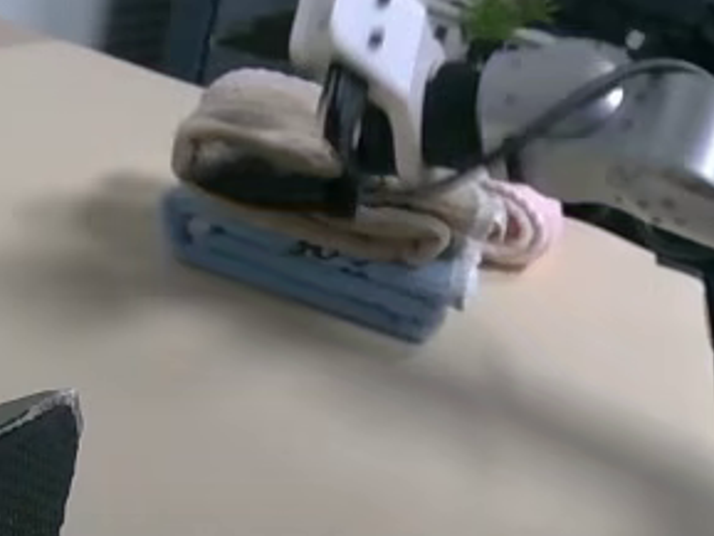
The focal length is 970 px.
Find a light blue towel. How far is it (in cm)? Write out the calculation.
Location: (403, 300)
Endpoints: (166, 232), (461, 305)
Span in pixels = sqrt((461 - 166)^2 + (305 - 232)^2) = 304 px
True span: about 15.1 cm
Depth = focal length * true span / span in pixels = 970 * 15.1 / 304 = 48.2 cm
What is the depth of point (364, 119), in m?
0.401
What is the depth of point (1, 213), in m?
0.480
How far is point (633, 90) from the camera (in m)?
0.393
